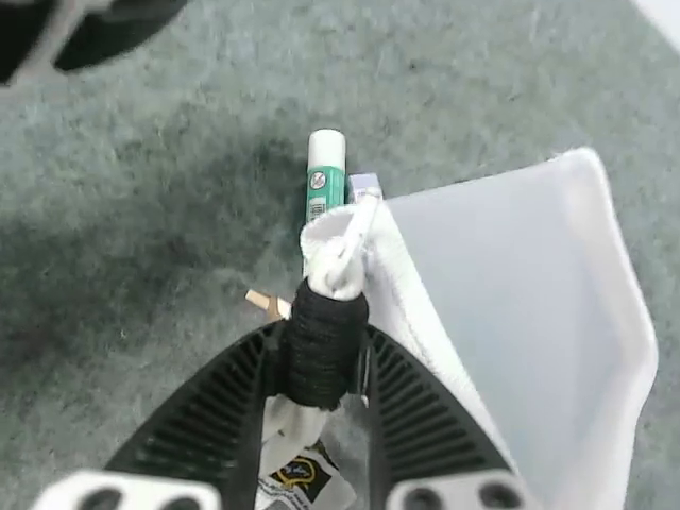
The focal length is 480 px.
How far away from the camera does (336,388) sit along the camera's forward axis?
12.3cm

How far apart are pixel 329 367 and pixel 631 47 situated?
0.39 m

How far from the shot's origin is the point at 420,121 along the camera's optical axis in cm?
29.9

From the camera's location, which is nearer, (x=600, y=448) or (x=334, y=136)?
(x=600, y=448)

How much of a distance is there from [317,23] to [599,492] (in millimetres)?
307

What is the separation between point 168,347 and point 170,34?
0.18m

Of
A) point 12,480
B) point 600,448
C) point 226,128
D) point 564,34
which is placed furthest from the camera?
point 564,34

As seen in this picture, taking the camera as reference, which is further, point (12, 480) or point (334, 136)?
point (334, 136)

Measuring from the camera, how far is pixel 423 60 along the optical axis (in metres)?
0.32

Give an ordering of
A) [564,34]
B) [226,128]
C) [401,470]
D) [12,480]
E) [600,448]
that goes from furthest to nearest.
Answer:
[564,34] > [226,128] > [600,448] > [12,480] > [401,470]

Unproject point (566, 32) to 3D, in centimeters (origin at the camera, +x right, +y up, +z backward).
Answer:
(16.5, 17.0, -36.6)

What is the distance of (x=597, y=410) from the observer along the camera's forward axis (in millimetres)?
238

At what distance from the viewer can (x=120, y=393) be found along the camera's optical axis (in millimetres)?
205

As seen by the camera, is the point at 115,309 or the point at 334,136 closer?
the point at 115,309

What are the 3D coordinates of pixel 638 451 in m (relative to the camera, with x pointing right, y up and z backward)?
(0.155, -0.105, -0.258)

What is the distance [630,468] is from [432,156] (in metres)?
0.20

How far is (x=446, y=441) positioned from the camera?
0.291ft

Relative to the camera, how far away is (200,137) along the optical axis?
0.848ft

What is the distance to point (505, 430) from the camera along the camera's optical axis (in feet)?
0.73

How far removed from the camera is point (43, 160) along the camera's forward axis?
0.763 ft

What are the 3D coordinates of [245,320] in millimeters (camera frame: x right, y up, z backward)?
(-50, -31, -229)

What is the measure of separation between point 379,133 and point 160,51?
5.23 inches

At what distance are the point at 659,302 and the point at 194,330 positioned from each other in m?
0.27
